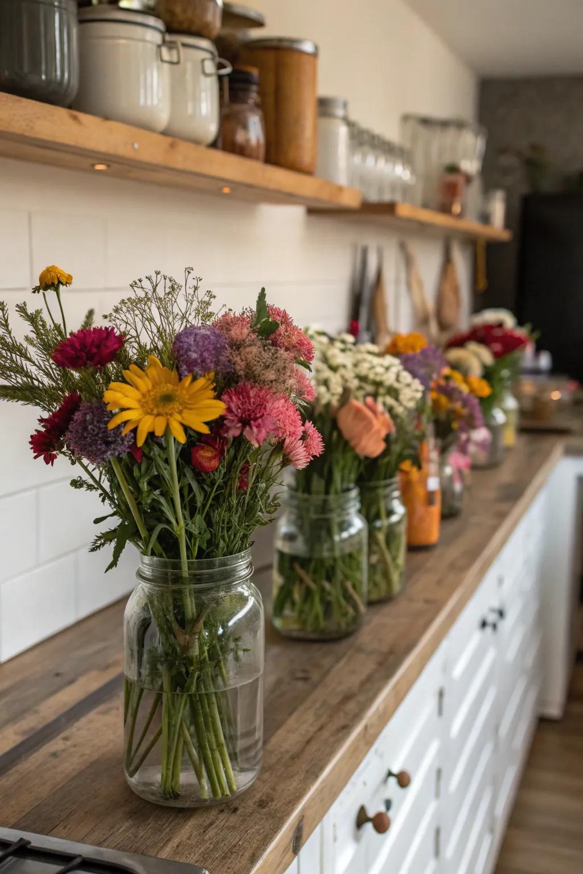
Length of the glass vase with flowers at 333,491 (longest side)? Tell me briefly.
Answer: Roughly 0.30 m.
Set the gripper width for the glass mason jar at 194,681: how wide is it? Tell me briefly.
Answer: 0.11 m, roughly.
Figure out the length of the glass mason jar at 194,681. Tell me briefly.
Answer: Probably 0.20 m.
